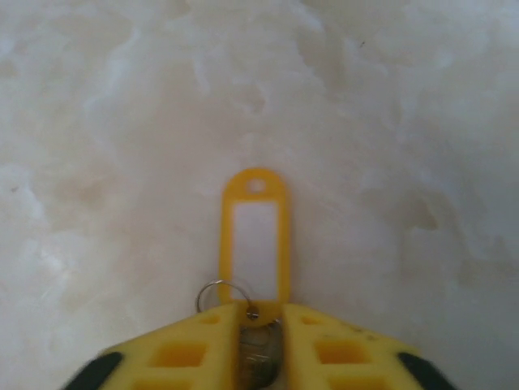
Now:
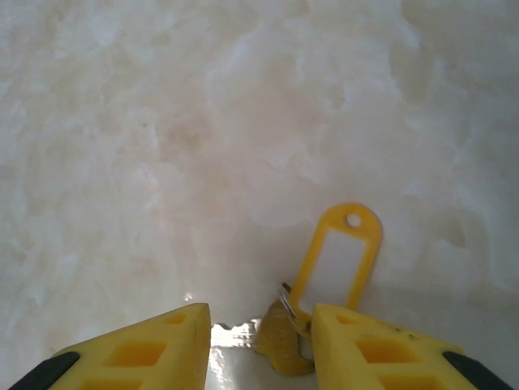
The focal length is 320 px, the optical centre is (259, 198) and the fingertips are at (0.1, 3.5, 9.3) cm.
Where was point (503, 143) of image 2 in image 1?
[436, 113]
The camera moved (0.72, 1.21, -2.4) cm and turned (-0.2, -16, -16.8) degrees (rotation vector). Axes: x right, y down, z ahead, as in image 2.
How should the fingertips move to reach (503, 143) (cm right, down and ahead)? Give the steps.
In image 1: (436, 113)
Lens distortion: small
With the camera's turn undone = (436, 113) rotated by (0.2, 16, 16.8) degrees = (602, 174)
Shift in x = 602 - 503 = 99 px
Pixels from centre = 602 - 259 = 343 px
Depth = (focal length × move right - pixels from centre × move ahead) / shift = (320 × 0.72 - 343 × (-2.4)) / 99 = (230.4 - (-823.2)) / 99 = 1053.6 / 99 = 10.6 cm
Right of the camera = (x - centre x) × depth / focal length = (503 - 259) × 10.6 / 320 = 8.1 cm
Down from the camera = (y - centre y) × depth / focal length = (143 - 198) × 10.6 / 320 = -1.8 cm
From the fingertips = (right, down, depth) - fingertips = (8.1, -1.8, 10.6) - (0.1, 3.5, 9.3) = (8.0, -5.3, 1.3) cm
Would closing now pinch that exact spot? no
